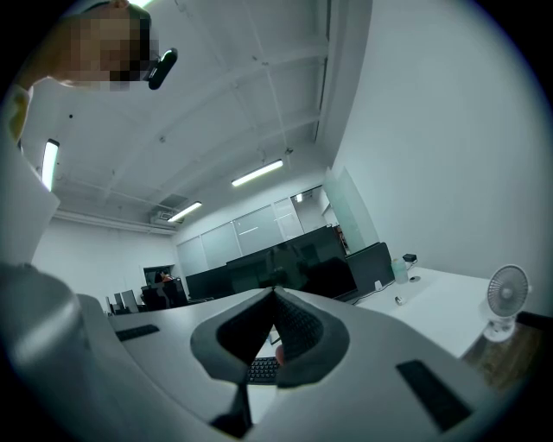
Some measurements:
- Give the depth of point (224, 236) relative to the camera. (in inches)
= 134.0
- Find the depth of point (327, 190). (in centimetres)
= 283.1
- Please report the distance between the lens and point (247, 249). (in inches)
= 127.0
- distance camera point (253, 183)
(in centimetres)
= 344.1
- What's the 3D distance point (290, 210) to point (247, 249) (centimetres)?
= 146.0
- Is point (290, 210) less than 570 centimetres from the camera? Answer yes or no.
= Yes
